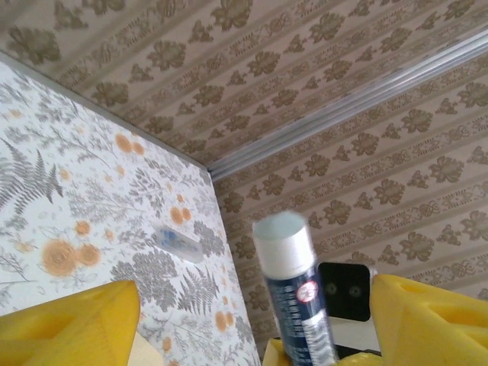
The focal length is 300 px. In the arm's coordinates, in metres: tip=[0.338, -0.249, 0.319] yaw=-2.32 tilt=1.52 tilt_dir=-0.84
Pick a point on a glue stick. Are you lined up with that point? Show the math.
Glue stick: pixel (285, 252)
Spot straight below the gripper: left of the image
Gap right in the image ≈ 0.013 m
Gap up in the image ≈ 0.026 m
Image right, in the arm's axes = (cos(yaw), sin(yaw)) = (cos(-2.32), sin(-2.32)) = (-0.681, -0.732)
Image up, in the arm's axes = (-sin(yaw), cos(yaw)) = (0.732, -0.681)
Move = gap right · image right + gap up · image up = 0.013 · (-0.681, -0.732) + 0.026 · (0.732, -0.681) = (0.010, -0.027) m
Target = tip + move = (0.338, -0.249) + (0.010, -0.027) = (0.348, -0.276) m
Length of the move = √(0.010² + (-0.027)²) = 0.029 m
Lined up (within 0.02 m)? 0.029 ≥ 0.02, so no
